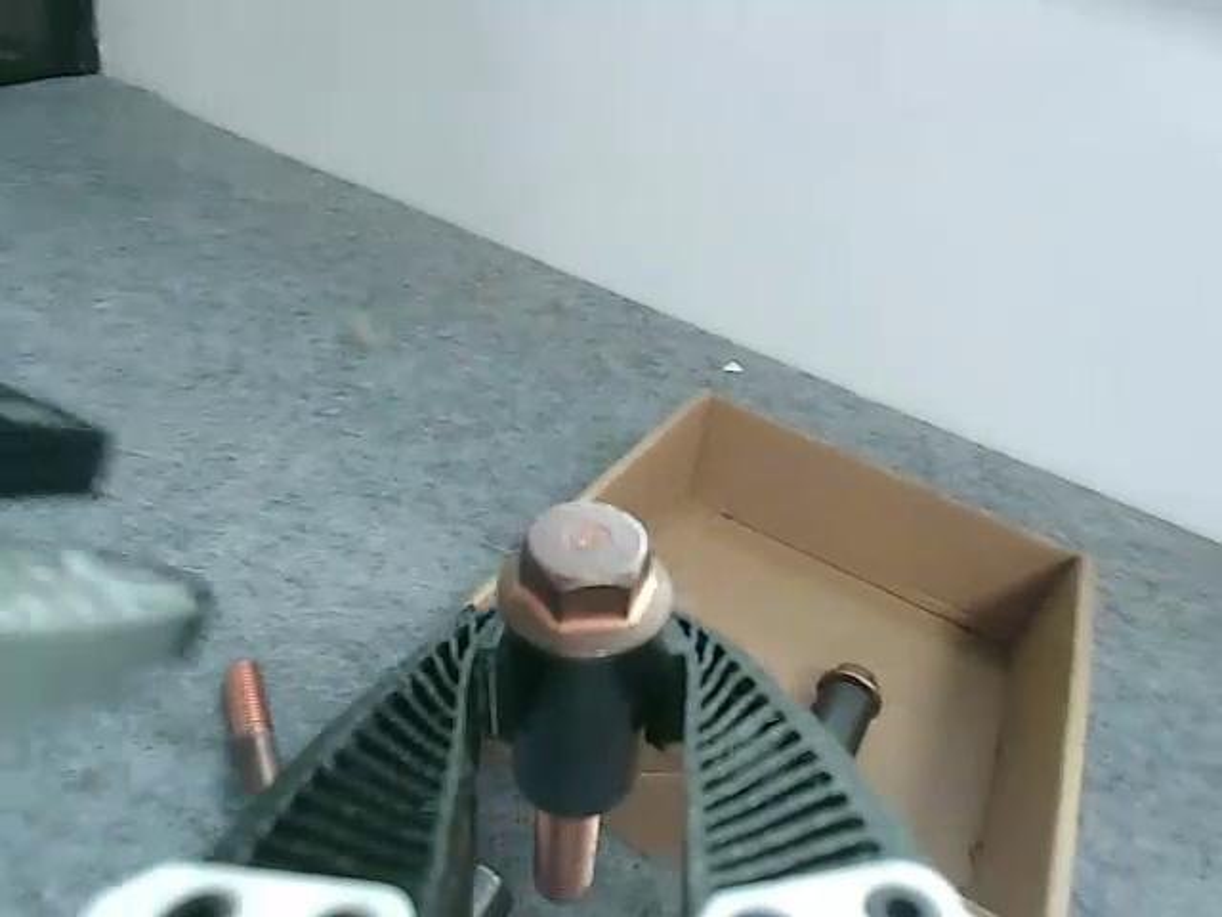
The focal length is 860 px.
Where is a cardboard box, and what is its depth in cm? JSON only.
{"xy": [821, 558], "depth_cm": 34.2}
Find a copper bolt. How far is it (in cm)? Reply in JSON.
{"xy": [566, 841], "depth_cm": 13.1}
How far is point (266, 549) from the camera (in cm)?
29.3
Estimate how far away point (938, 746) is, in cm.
27.7
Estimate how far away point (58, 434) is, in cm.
12.0
